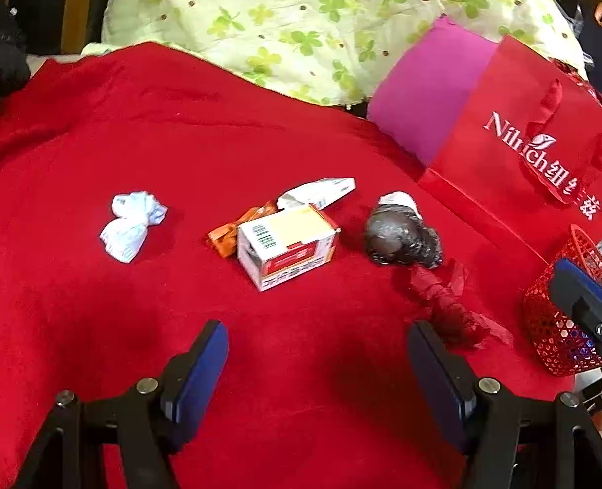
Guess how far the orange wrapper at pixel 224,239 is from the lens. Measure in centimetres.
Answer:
about 28.8 cm
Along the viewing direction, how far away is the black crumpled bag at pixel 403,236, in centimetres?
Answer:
about 30.8 cm
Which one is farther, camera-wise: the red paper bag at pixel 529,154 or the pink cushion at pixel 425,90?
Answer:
the pink cushion
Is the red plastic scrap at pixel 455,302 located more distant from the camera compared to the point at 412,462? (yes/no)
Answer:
yes
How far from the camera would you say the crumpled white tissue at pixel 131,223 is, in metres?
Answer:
about 0.264 m
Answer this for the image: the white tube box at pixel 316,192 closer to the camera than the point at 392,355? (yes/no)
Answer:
no
